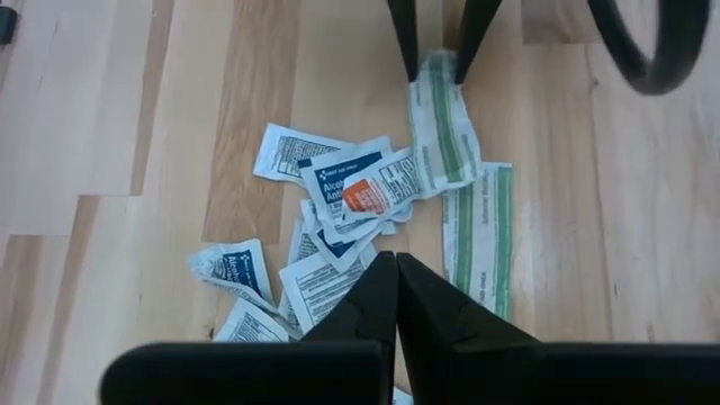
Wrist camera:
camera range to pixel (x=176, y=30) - 24.1cm
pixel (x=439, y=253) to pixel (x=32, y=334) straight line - 24.0cm
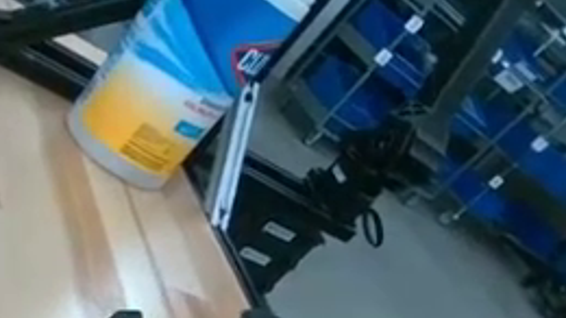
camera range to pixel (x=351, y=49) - 510.4cm
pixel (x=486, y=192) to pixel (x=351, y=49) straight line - 147.3cm
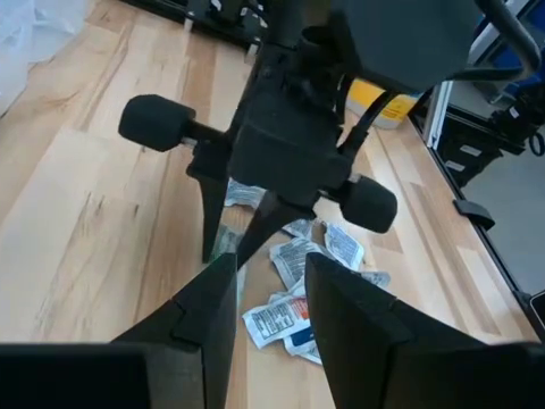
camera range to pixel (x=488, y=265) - 45.0cm
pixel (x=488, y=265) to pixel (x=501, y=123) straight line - 44.3cm
